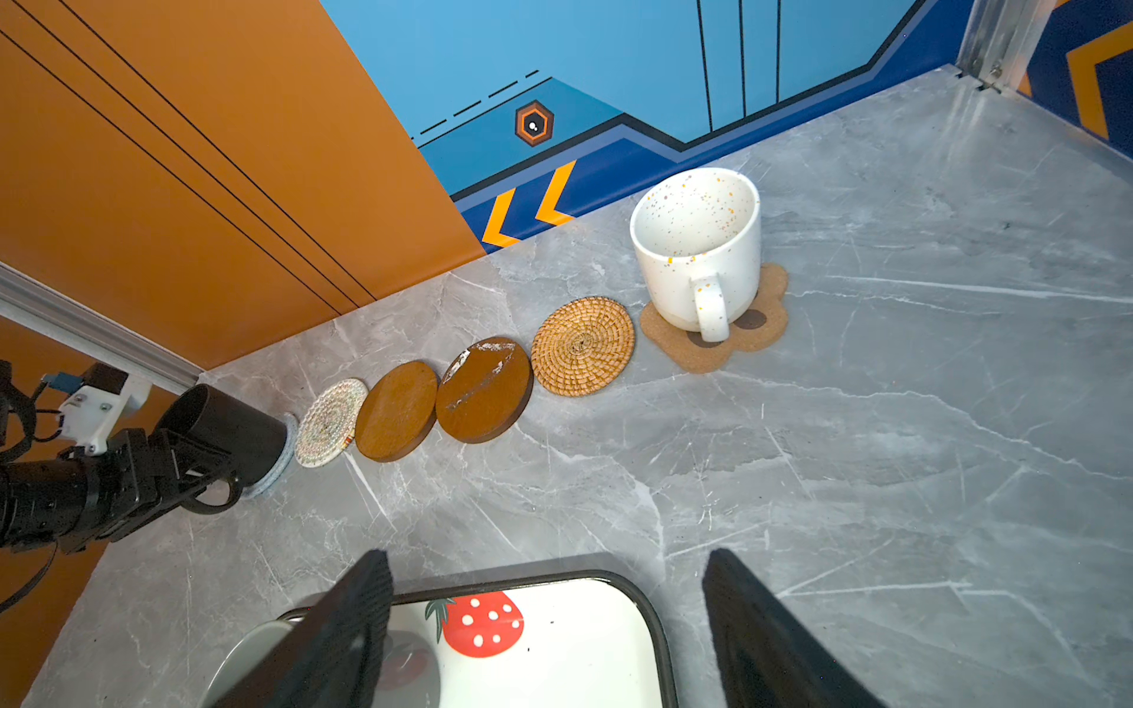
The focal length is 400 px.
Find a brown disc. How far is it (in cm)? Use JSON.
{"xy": [485, 384], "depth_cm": 40.2}
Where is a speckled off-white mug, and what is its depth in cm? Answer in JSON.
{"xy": [694, 222], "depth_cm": 34.1}
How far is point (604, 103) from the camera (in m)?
0.440
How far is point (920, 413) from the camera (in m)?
0.256
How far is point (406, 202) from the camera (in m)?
0.514
